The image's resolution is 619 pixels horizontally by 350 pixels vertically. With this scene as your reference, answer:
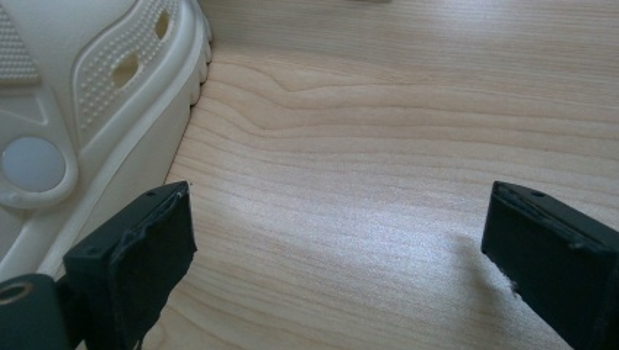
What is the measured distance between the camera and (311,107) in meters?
0.160

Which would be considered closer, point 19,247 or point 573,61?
point 19,247

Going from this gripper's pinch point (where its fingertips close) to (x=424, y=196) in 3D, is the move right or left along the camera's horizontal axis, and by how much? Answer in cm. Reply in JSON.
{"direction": "right", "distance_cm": 3.8}

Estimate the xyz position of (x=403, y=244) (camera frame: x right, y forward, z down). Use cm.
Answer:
(3.6, 12.2, 2.7)

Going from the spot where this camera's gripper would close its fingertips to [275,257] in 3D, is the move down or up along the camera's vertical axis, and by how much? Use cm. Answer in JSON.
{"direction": "down", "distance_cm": 2.7}

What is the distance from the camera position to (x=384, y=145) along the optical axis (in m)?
0.142

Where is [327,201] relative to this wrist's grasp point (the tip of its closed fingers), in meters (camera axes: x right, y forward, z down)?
(-0.001, 0.023, 0.005)

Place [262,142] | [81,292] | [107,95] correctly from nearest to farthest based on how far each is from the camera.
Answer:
[81,292], [107,95], [262,142]

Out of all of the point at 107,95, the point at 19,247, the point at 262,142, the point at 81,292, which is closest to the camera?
the point at 81,292

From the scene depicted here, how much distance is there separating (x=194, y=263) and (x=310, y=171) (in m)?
0.063

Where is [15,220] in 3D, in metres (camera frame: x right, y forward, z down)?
(-0.091, 0.097, 0.014)

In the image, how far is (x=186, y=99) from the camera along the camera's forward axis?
0.541 ft

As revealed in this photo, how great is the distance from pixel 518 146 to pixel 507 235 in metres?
0.068

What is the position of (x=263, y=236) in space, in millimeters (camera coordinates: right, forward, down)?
(-19, 134, 26)

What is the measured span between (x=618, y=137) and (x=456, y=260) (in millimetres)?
83

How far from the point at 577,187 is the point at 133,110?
18.2cm

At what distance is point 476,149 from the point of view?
0.133 meters

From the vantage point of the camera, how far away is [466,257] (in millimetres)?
115

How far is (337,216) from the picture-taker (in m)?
0.132

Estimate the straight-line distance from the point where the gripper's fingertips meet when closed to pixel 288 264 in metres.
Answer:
0.037

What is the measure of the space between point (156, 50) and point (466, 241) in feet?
0.525

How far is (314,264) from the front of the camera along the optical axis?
0.125 meters

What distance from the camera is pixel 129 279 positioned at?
0.062 meters

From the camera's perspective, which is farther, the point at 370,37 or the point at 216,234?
the point at 370,37

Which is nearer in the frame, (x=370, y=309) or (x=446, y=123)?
(x=370, y=309)

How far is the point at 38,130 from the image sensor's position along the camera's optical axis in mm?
103

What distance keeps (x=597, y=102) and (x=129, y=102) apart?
0.200 m
